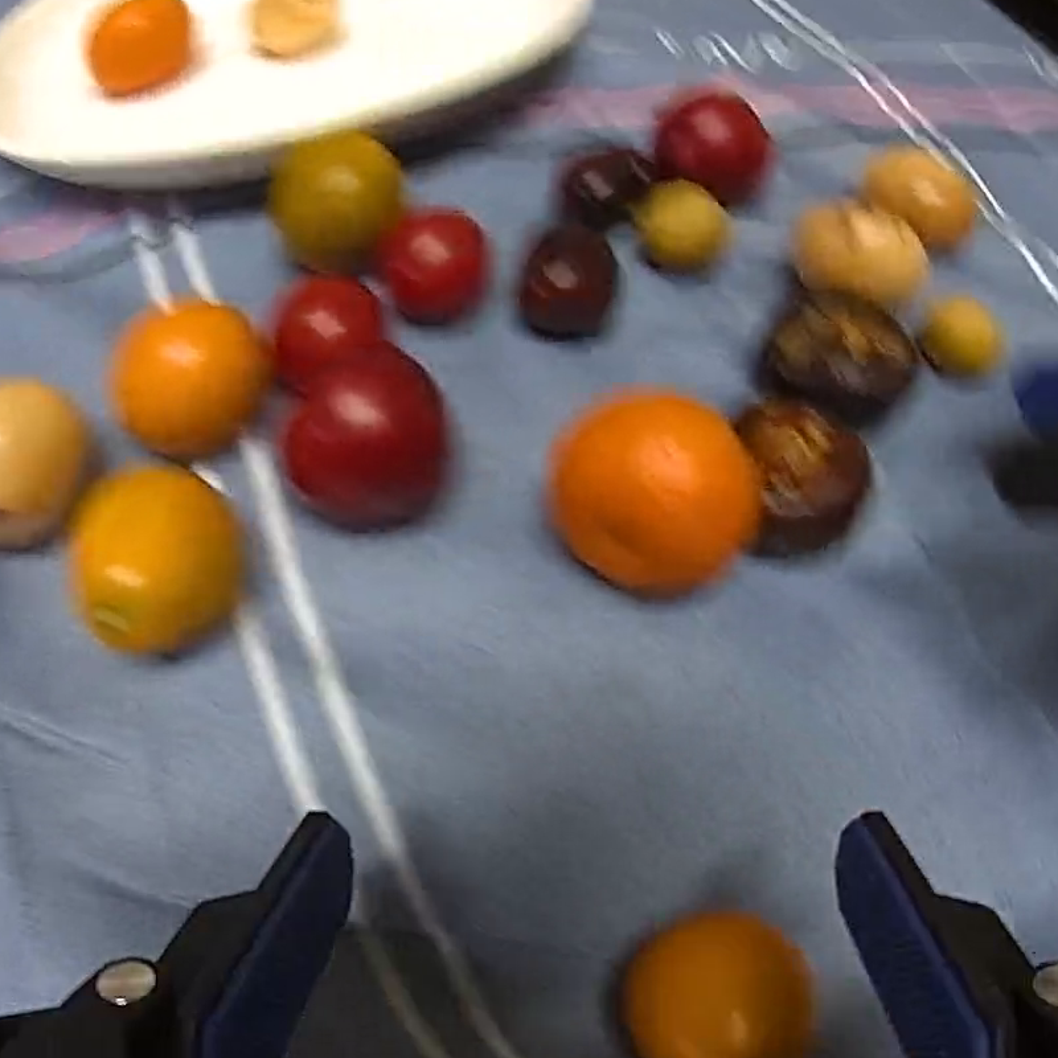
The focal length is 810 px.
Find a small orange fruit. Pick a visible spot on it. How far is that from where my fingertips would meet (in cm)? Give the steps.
Where the fingertips would meet: pixel (588, 819), depth ≈ 13.1 cm
Small orange fruit: pixel (653, 487), depth ≈ 15.7 cm
Ahead = object depth − fingertip depth = 15.7 − 13.1 = 2.6 cm
Right of the fingertips ≈ 1.3 cm
Down from the fingertips ≈ -5.8 cm
Total distance = √(ahead² + right² + down²) = √(2.6² + 1.3² + (-5.8)²) = 6.5 cm
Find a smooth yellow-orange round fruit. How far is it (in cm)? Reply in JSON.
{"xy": [712, 995], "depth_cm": 12.7}
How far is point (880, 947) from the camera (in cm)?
9.6
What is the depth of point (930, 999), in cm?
7.9
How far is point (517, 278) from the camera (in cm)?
20.6
